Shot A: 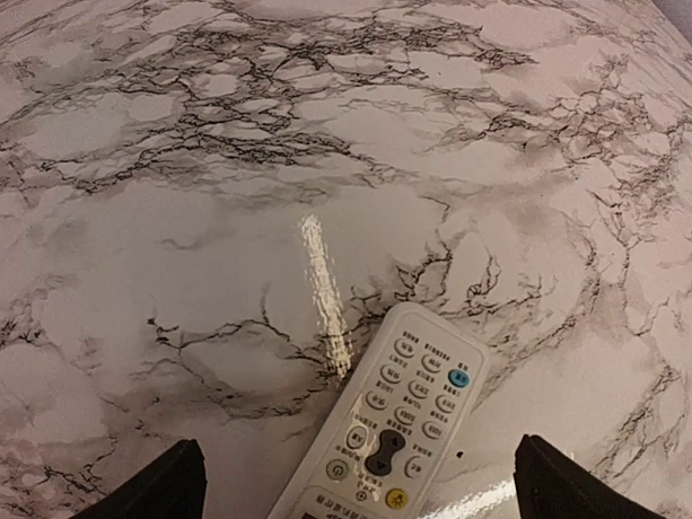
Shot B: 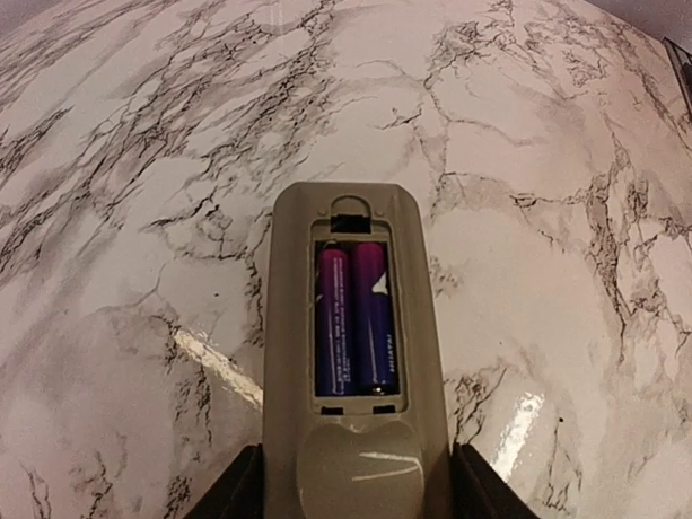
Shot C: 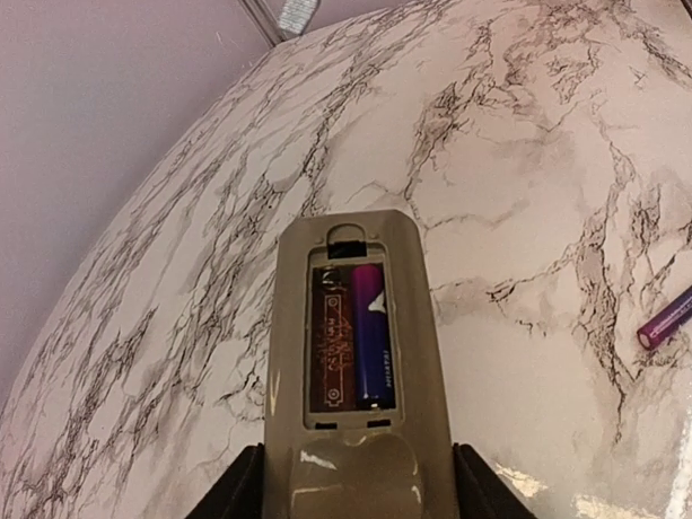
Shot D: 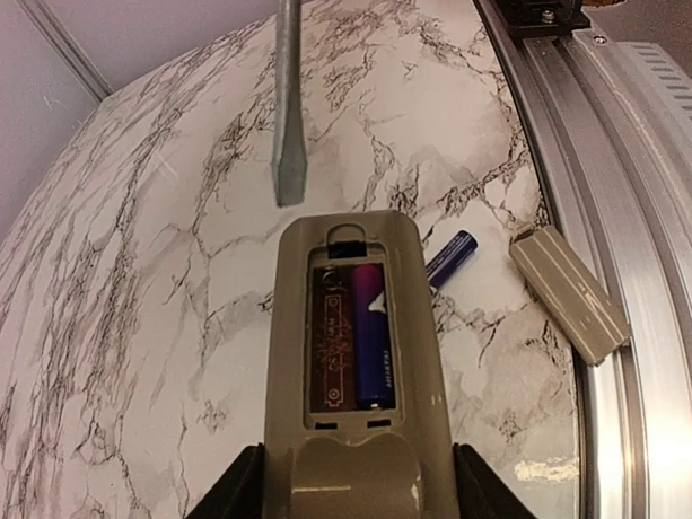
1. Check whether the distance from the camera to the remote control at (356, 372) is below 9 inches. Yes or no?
yes
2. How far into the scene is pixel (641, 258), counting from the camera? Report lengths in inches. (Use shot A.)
The depth is 8 inches.
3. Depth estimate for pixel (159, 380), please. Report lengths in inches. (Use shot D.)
About 7 inches.
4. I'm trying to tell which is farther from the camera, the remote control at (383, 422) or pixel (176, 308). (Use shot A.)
The farther one is pixel (176, 308).
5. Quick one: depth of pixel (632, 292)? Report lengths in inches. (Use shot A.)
8 inches, roughly.
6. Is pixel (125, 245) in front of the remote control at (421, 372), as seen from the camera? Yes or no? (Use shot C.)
no
